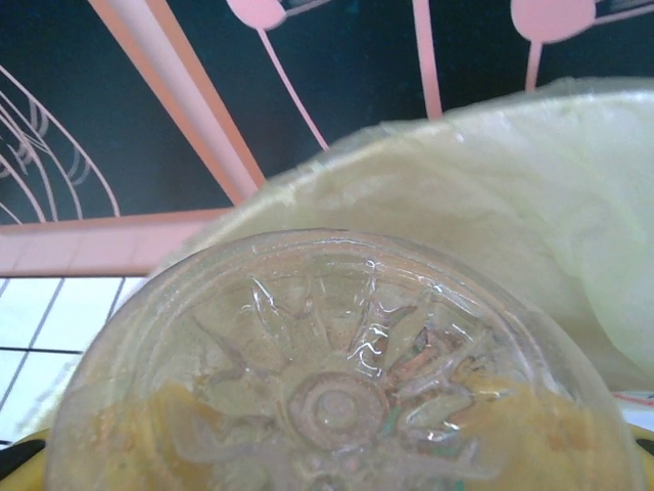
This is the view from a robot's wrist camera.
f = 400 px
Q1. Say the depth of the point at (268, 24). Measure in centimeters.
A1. Approximately 21.7 centimeters.

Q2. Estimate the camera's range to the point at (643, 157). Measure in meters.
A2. Approximately 0.099 meters.

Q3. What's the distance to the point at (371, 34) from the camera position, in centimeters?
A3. Approximately 21.7 centimeters.

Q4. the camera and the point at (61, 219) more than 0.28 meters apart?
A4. Yes.

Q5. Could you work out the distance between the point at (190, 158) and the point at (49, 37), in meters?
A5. Approximately 0.112 meters.

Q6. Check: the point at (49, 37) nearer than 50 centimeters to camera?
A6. Yes.

